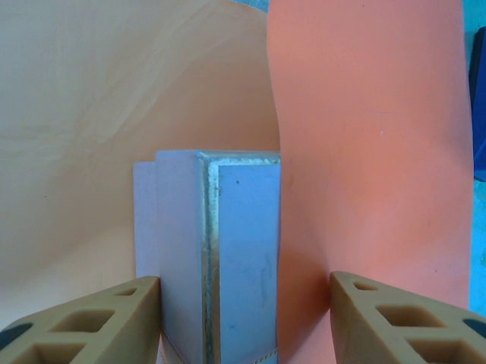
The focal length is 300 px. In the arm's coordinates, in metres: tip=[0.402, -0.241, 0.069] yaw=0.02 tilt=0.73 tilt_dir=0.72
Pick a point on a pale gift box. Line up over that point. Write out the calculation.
Pale gift box: at (227, 250)
Where the gripper would land: (242, 287)
Gap right in the picture ≈ -0.021 m
Gap up in the picture ≈ 0.019 m
Picture right, in the arm's axes = (cos(yaw), sin(yaw)) = (cos(0.02), sin(0.02)) = (1.000, 0.020)
Picture up, in the arm's axes = (-sin(yaw), cos(yaw)) = (-0.020, 1.000)
Move = gap right × picture right + gap up × picture up = -0.021 × (1.000, 0.020) + 0.019 × (-0.020, 1.000) = (-0.021, 0.019) m
Target = tip + move = (0.402, -0.241) + (-0.021, 0.019) = (0.381, -0.222) m
Length of the move = √((-0.021)² + 0.019²) = 0.028 m
Lined up already (within 0.02 m)? 0.028 ≥ 0.02, so no
